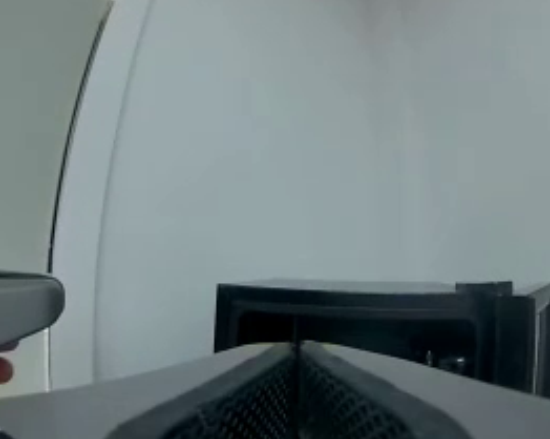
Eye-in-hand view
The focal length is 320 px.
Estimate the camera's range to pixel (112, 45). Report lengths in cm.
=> Close to 72.0 cm.
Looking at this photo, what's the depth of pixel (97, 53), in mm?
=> 699 mm.
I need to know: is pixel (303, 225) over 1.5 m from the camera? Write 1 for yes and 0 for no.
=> 0
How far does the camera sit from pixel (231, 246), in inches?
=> Looks like 35.1 in.
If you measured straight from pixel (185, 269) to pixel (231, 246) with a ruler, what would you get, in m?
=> ~0.145 m
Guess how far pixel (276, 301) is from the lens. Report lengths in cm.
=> It's about 46.0 cm away.
